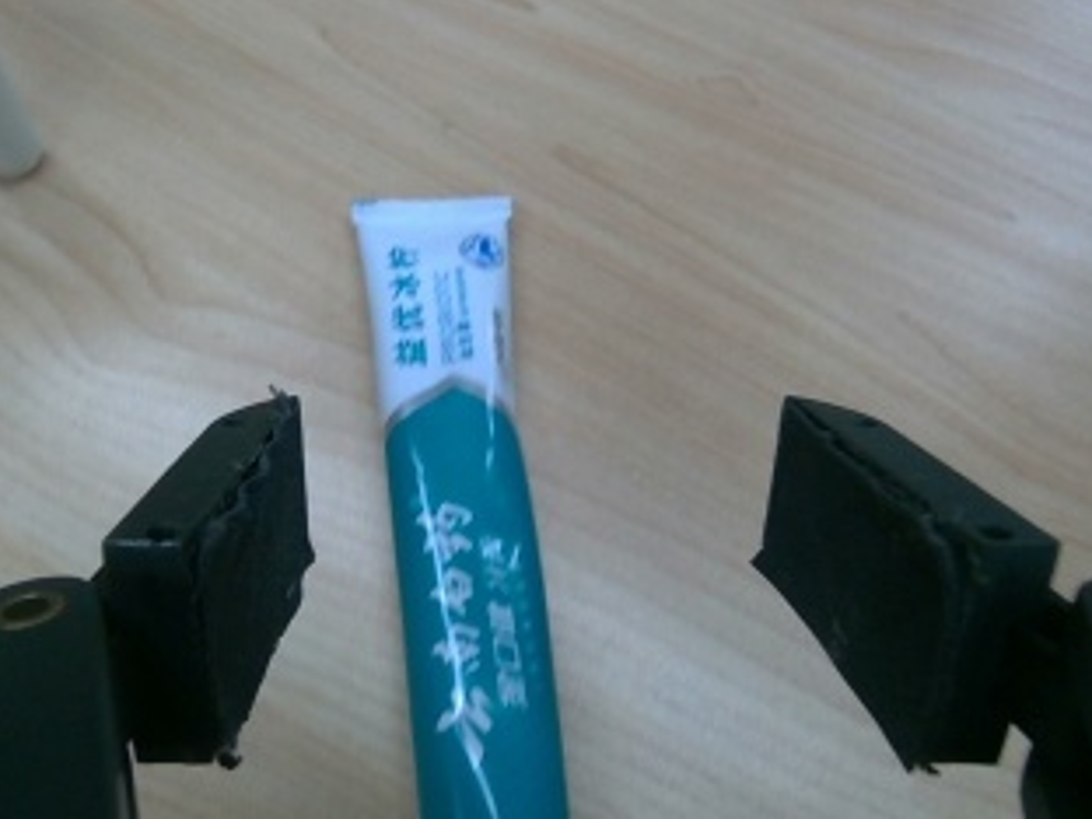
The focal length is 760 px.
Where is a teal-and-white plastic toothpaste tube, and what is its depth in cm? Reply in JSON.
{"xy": [463, 558], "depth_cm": 16.6}
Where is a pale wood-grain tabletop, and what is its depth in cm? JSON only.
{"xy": [817, 190], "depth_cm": 24.7}
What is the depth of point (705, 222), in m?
0.238
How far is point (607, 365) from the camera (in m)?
0.215
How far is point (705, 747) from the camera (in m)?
0.178
